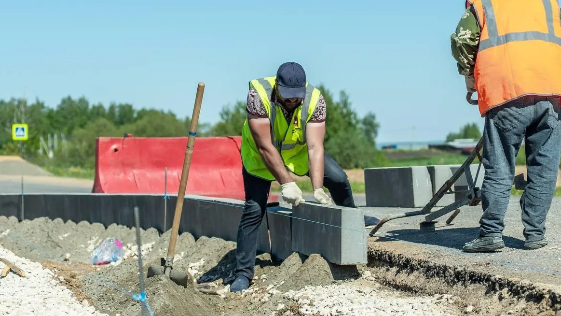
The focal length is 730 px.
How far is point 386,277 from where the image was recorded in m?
5.76

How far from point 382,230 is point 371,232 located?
0.79 meters

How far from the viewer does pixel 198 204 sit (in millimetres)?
8928

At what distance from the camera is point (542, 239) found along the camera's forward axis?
5537mm

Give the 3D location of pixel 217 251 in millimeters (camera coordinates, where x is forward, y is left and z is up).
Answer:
(8028, 698, -1025)

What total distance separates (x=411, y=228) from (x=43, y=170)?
34.6 meters

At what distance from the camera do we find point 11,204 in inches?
465

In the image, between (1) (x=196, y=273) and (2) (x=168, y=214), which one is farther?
(2) (x=168, y=214)

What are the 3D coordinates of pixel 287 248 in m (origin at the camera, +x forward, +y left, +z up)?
(6.90, -0.06, -0.85)

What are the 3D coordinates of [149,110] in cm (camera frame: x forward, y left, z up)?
(7794, 1405, 505)

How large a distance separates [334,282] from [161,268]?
1.59 metres

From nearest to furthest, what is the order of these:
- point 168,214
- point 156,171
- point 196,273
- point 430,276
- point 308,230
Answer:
1. point 430,276
2. point 308,230
3. point 196,273
4. point 168,214
5. point 156,171

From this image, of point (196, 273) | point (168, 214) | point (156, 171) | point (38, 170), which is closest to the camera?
point (196, 273)

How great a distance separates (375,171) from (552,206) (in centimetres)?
292

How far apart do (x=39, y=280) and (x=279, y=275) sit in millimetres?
2231

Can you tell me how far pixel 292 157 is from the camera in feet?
21.2

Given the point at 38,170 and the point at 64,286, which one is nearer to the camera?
the point at 64,286

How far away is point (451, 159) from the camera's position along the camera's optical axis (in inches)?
2425

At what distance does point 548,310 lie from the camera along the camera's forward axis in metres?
4.09

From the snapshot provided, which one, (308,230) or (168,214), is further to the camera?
(168,214)

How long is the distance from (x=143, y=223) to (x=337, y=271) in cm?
477

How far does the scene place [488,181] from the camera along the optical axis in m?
5.36

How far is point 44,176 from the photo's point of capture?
3438 cm
